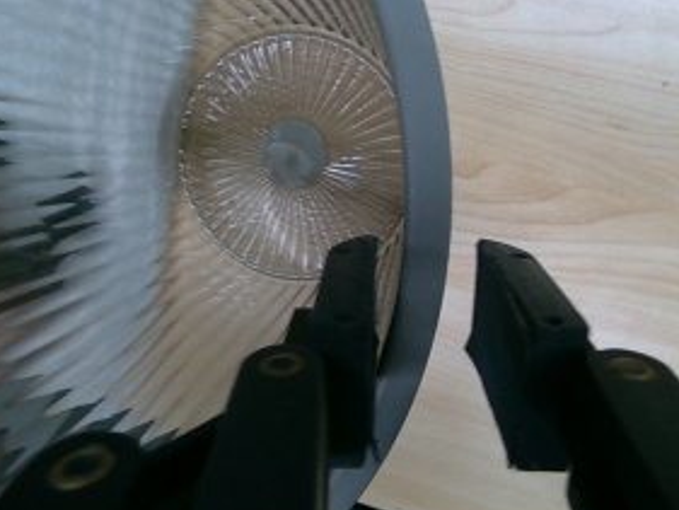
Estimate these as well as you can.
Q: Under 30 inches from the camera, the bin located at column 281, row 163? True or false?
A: true
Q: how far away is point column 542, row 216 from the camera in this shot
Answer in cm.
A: 32.7 centimeters
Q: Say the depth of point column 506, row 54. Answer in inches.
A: 12.2 inches
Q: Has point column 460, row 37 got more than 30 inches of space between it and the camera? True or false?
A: false
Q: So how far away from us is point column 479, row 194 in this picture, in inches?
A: 13.1 inches
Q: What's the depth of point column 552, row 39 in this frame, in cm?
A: 30.4 centimeters
